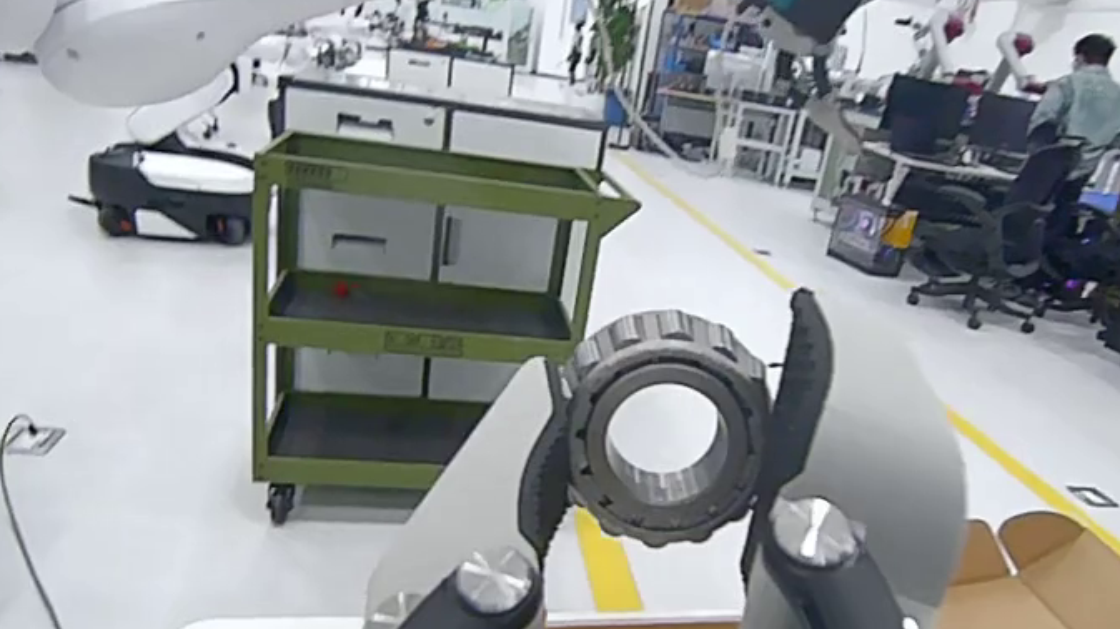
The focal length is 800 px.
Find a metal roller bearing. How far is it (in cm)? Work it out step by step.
Position in the image: (664, 348)
Edge pixels: (663, 310), (674, 541)
Size in pixels = sqrt((674 - 663)**2 + (541 - 310)**2) = 231 px
Actual size ~ 3.8 cm
Distance from the camera = focal length * actual size / size in pixels = 800 * 3.8 / 231 = 13.2 cm
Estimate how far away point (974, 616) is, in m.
0.554
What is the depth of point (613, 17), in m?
5.927
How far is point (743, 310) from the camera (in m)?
3.265
